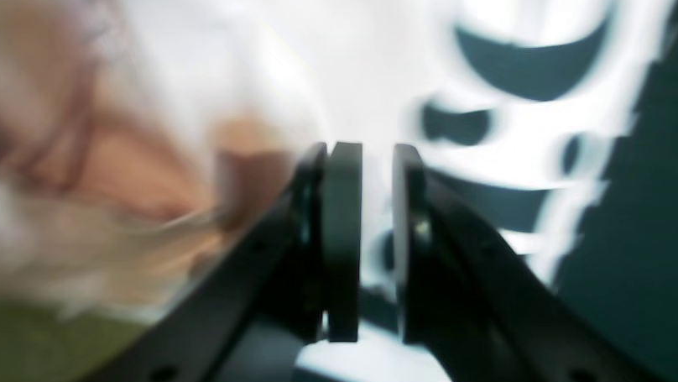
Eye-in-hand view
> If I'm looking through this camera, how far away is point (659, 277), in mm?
195 mm
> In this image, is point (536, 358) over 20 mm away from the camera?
yes
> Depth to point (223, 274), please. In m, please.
0.078 m
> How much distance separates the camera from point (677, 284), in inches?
7.7 in
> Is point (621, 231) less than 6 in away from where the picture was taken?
no
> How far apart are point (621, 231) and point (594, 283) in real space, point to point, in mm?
26 mm
